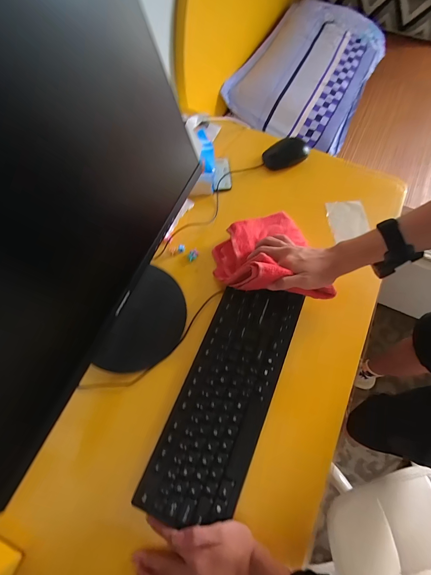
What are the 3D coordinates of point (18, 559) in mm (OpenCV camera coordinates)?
(-255, 351, 384)

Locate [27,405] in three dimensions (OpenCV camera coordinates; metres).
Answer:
(-0.344, 0.215, 0.532)

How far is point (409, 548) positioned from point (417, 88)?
4.563 ft

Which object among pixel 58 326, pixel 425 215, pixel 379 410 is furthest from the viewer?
pixel 58 326

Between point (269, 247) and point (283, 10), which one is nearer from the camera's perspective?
point (269, 247)

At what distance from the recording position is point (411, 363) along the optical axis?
0.803 m

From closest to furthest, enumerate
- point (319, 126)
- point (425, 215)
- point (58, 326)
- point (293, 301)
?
point (425, 215) → point (293, 301) → point (58, 326) → point (319, 126)

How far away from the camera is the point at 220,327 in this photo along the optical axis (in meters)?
0.472

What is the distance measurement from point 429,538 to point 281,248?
0.686 metres

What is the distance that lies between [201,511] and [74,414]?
304 millimetres

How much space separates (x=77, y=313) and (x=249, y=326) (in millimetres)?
386

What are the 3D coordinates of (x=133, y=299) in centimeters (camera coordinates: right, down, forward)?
(-18.4, 2.5, 63.5)

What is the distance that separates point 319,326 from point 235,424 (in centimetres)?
31.1

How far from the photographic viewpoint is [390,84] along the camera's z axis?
93.0cm

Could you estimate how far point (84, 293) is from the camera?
62.5 cm

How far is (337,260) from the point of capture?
40.7 cm

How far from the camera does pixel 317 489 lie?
0.509m

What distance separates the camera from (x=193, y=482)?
15.76 inches

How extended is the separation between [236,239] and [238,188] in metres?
0.178

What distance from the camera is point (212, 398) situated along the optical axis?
1.428 ft

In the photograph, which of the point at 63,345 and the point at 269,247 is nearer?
the point at 269,247

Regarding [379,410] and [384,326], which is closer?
[379,410]

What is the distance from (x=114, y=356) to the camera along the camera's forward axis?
610mm
